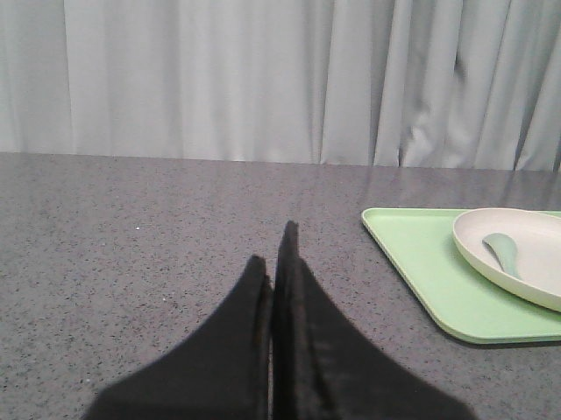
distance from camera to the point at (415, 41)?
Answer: 80.2 centimeters
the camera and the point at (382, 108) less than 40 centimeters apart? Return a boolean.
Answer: False
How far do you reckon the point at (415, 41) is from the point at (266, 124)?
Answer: 31.4 centimeters
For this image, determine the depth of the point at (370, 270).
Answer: 48.5 centimeters
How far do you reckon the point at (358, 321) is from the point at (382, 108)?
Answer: 52.6 centimeters
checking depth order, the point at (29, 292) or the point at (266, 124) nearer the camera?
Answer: The point at (29, 292)
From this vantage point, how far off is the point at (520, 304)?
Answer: 44.6 centimeters
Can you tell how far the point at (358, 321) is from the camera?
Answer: 39.9 centimeters
